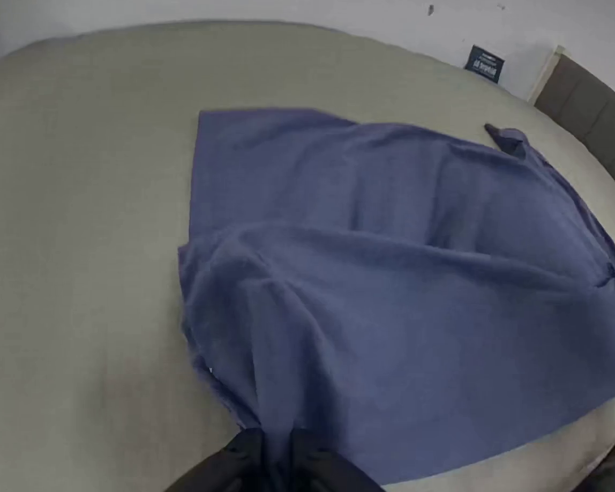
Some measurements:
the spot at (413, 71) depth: 644 mm.
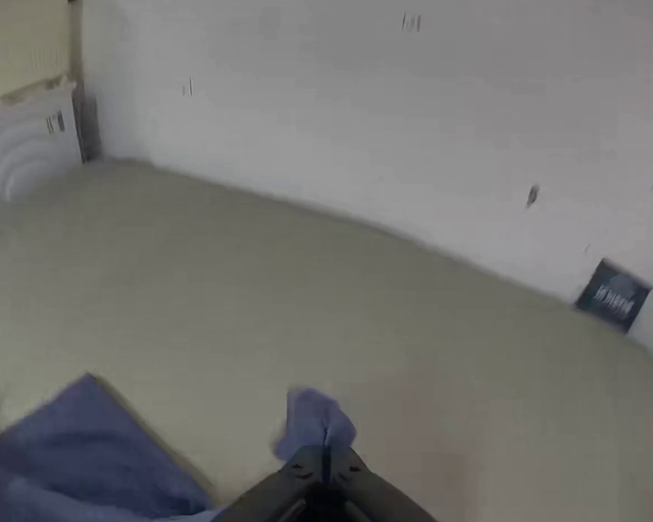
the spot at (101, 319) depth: 405 mm.
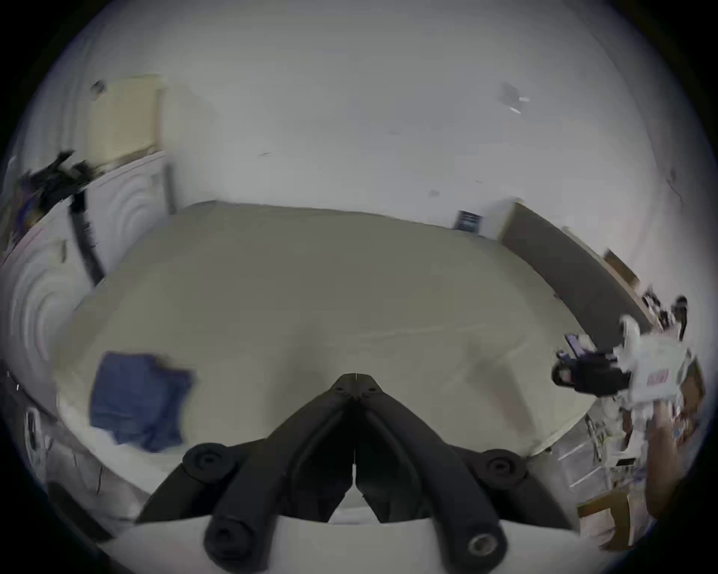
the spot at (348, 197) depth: 1073 mm.
